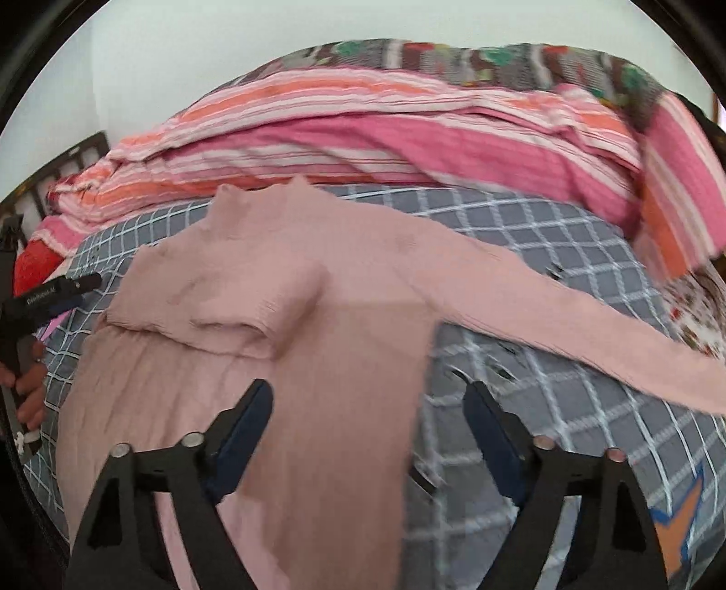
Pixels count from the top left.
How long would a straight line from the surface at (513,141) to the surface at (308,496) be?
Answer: 41.7cm
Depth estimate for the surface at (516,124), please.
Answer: 29.0cm
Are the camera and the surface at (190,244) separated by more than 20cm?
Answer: Yes
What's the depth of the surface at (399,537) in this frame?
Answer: 9.0cm
